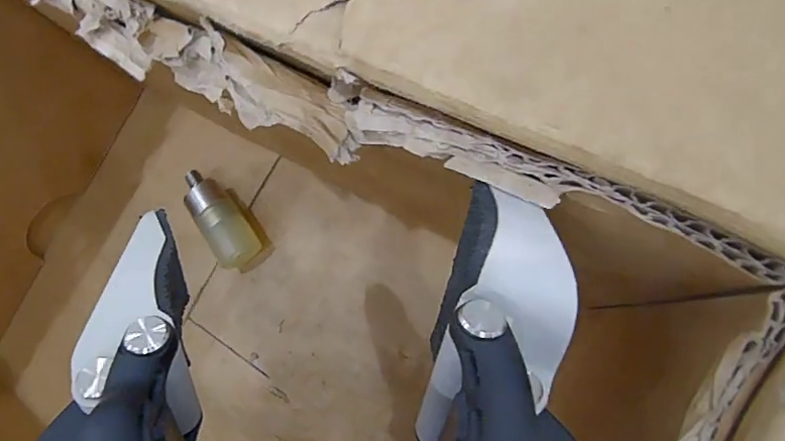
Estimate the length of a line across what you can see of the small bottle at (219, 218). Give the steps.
True span ≈ 6.3 cm
Endpoints: (192, 171), (247, 264)
Apparent span = √((247 − 192)² + (264 − 171)²) = 108 px
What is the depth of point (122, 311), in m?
0.096
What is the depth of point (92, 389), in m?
0.082
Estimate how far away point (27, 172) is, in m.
0.287
